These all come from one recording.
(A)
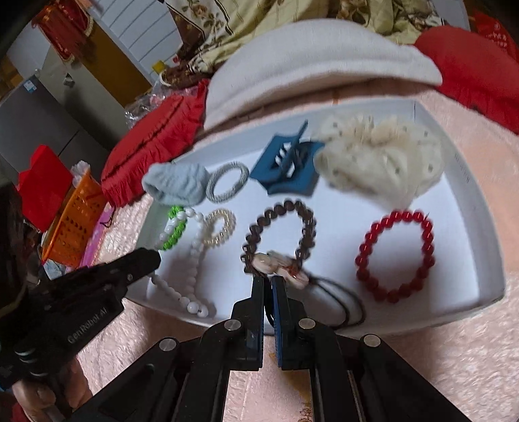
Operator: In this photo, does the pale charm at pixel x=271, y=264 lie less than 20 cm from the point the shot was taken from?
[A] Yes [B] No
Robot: A
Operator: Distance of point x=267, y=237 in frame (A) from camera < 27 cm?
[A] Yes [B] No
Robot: A
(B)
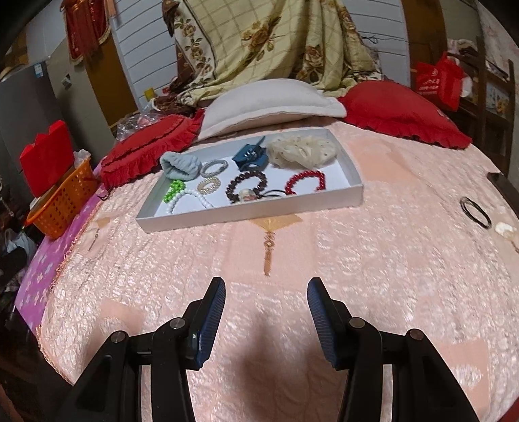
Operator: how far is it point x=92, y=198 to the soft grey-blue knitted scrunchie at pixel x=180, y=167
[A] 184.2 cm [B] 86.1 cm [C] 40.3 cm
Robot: C
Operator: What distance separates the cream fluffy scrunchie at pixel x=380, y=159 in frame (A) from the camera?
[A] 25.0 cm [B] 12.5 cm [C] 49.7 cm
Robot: B
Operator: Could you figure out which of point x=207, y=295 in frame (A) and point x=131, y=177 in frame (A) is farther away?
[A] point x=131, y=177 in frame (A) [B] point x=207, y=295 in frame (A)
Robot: A
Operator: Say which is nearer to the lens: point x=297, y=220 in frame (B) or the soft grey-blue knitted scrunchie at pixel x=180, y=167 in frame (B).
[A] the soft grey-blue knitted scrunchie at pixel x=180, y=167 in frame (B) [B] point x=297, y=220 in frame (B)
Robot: B
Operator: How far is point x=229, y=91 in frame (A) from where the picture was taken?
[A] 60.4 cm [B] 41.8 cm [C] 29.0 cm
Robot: C
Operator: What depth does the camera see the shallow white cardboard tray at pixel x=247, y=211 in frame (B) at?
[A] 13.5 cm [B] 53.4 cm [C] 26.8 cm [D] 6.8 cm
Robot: C
